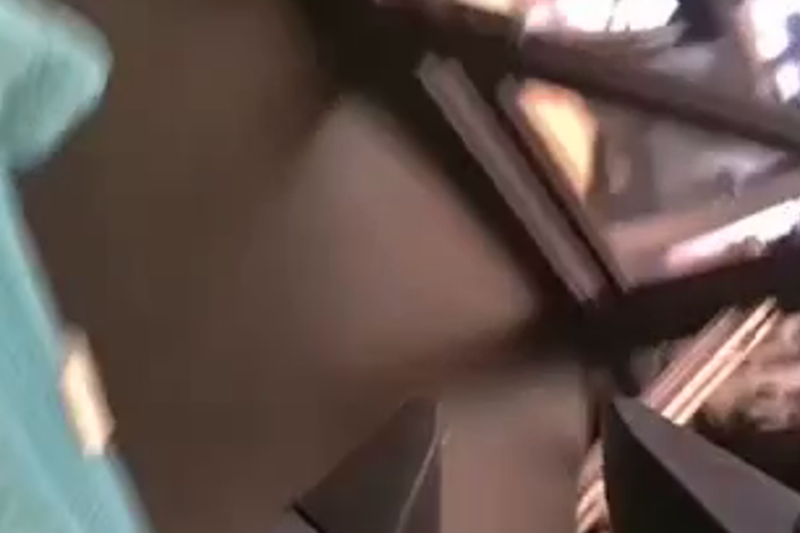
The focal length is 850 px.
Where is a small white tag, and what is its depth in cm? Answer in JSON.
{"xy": [79, 380], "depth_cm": 20.0}
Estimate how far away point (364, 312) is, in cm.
30.9
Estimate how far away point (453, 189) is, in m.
0.39
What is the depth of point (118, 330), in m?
0.21
